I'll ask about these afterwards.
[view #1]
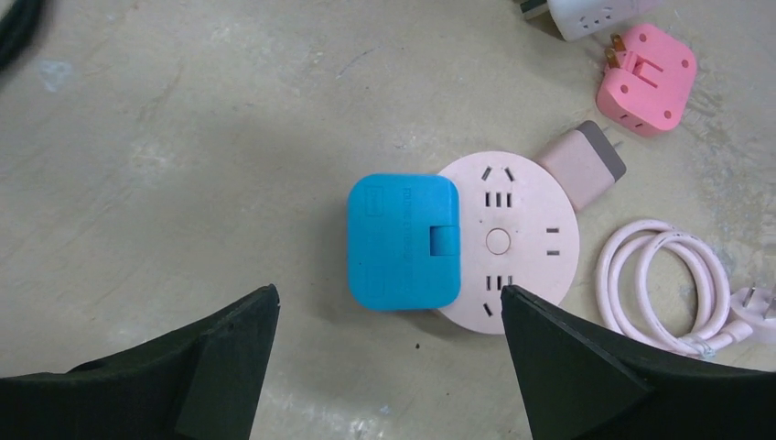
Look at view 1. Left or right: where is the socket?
right
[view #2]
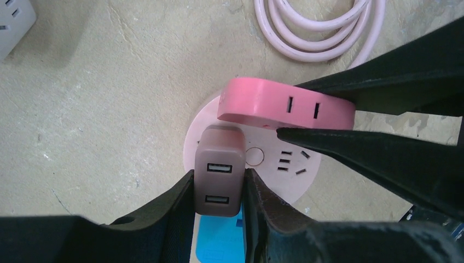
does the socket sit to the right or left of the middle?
left
